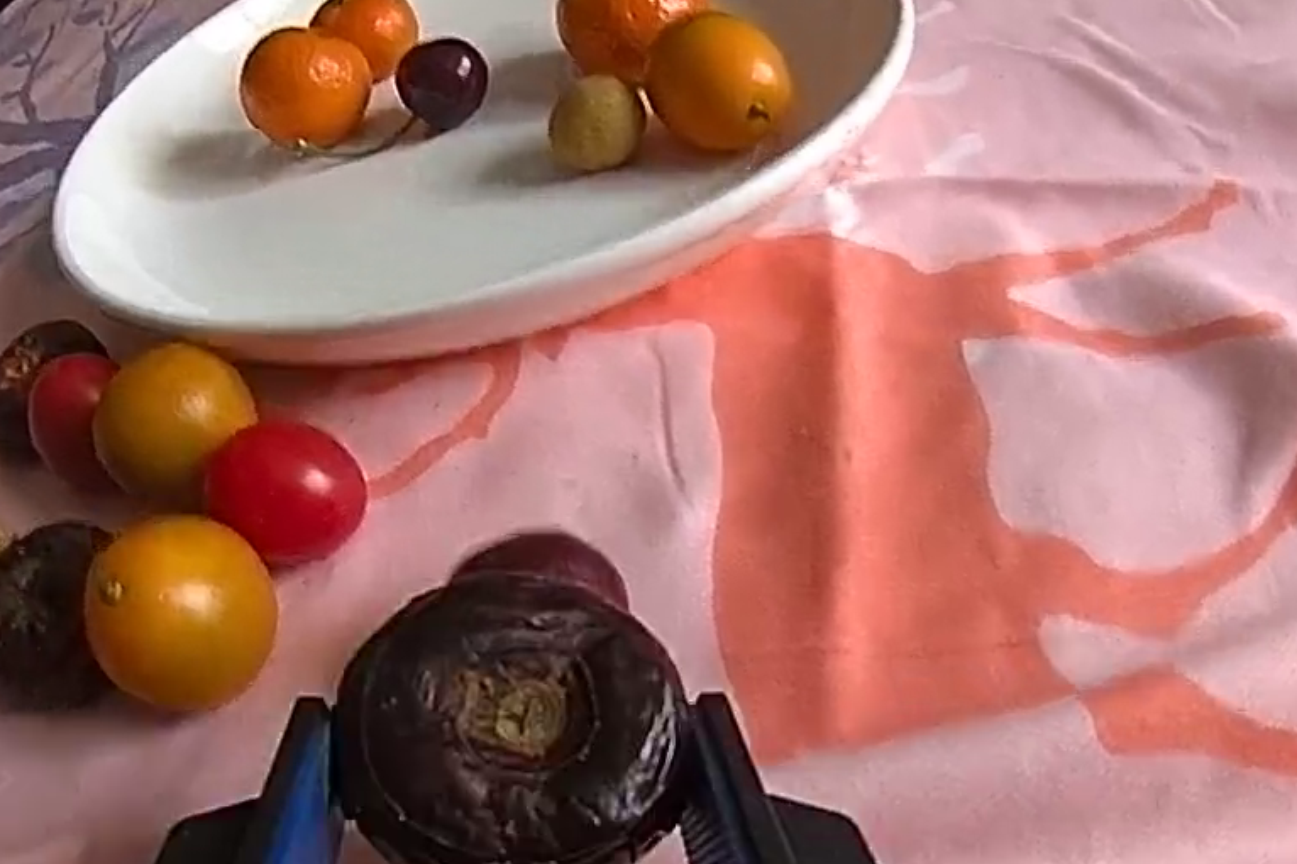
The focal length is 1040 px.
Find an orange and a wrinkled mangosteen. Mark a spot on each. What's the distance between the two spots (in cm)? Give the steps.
Orange: pixel (180, 607), depth ≈ 17.2 cm
Wrinkled mangosteen: pixel (510, 729), depth ≈ 11.1 cm
Difference in the image plane ≈ 5.8 cm
Depth difference = 17.2 − 11.1 = 6.1 cm
Total distance = √(difference in the image plane² + depth difference²) = √(5.8² + 6.1²) = 8.4 cm
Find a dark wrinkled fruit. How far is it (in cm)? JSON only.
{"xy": [2, 400], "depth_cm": 25.1}
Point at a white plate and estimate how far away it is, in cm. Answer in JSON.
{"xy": [198, 231], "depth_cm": 29.7}
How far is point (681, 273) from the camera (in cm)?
21.8
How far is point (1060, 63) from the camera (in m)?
0.260
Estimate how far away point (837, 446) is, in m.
0.194
